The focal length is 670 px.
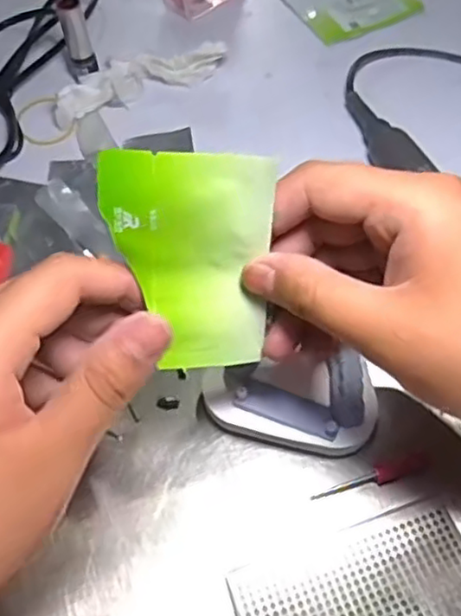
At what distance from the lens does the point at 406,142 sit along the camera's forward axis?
1.295 ft

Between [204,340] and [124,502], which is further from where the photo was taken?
[124,502]

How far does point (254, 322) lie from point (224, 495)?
0.280 feet

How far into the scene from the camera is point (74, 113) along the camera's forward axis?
1.418 ft

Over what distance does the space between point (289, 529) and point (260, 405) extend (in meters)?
0.055

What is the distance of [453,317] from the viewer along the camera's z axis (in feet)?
0.727

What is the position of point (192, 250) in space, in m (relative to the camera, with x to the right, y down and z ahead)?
(-0.015, -0.023, 0.262)

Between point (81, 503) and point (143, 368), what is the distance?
10.7cm

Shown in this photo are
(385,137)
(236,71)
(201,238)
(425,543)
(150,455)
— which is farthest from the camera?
(236,71)

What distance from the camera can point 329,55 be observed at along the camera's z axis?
472mm

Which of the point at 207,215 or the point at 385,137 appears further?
the point at 385,137

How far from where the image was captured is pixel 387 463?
1.024 feet

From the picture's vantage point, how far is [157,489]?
0.312m

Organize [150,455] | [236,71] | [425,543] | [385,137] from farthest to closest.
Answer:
[236,71]
[385,137]
[150,455]
[425,543]

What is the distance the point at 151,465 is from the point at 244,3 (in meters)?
0.366

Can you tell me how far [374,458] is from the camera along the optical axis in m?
0.313

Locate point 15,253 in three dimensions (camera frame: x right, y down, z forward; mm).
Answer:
(-121, -31, 379)

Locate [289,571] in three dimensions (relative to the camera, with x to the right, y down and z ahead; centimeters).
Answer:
(2.5, 11.0, 28.7)

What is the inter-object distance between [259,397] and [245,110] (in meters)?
0.218

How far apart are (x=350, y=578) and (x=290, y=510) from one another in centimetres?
3.7

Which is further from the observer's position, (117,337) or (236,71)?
(236,71)

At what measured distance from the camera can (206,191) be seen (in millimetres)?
249

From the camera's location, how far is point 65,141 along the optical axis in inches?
17.18
